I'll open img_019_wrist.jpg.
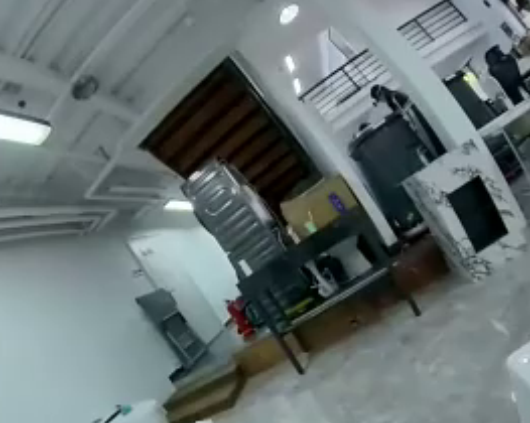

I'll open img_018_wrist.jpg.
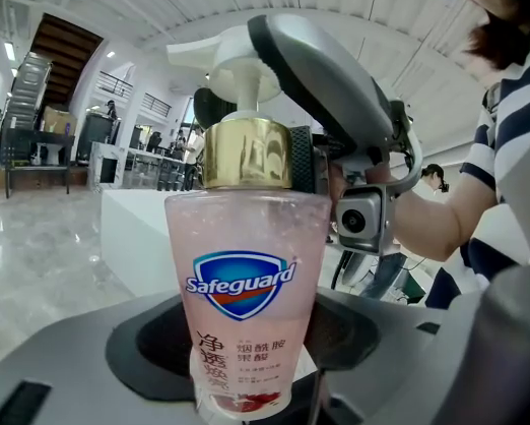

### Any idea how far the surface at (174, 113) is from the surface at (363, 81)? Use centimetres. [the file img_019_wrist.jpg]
617 centimeters

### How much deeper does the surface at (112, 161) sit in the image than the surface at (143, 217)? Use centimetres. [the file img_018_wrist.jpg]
105 centimeters

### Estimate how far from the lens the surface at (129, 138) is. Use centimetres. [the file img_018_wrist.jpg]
209 centimeters

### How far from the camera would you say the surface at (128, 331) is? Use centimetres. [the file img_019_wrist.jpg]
290 centimeters

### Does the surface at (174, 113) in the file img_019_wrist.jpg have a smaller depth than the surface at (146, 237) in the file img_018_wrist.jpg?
no

